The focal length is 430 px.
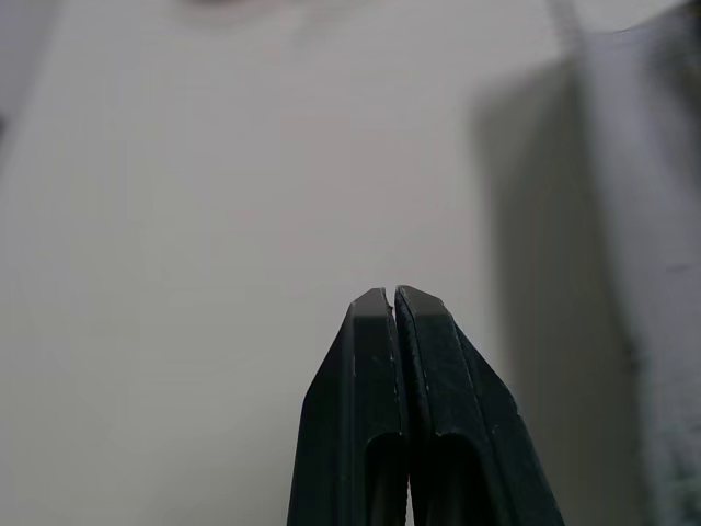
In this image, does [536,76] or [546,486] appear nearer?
[546,486]

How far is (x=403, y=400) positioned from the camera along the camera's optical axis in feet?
0.21

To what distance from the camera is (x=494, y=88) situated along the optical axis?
0.497ft

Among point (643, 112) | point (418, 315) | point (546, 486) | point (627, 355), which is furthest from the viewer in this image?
point (643, 112)

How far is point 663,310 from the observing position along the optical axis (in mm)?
99

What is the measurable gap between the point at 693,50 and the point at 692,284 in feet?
0.24

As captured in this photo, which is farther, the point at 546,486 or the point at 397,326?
the point at 397,326

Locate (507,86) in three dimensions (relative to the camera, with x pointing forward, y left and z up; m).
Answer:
(0.150, -0.056, 0.063)

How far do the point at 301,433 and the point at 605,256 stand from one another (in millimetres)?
95

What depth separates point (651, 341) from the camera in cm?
9.7

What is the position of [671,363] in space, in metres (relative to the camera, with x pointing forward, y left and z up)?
(0.092, -0.070, -0.021)

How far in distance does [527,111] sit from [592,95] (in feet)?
0.06

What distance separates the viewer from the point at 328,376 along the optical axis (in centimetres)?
6.8

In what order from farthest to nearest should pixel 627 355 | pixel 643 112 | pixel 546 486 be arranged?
pixel 643 112 > pixel 627 355 > pixel 546 486

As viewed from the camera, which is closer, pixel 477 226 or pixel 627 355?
pixel 627 355

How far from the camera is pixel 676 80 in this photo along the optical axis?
0.12m

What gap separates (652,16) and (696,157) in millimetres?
54

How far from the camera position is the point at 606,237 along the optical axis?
0.12 meters

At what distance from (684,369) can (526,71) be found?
0.352ft

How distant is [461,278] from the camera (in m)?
0.13

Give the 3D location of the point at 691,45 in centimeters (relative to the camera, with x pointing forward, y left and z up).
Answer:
(12.4, -10.0, 6.5)

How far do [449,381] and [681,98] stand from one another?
0.12m

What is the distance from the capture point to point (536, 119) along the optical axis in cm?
13.9
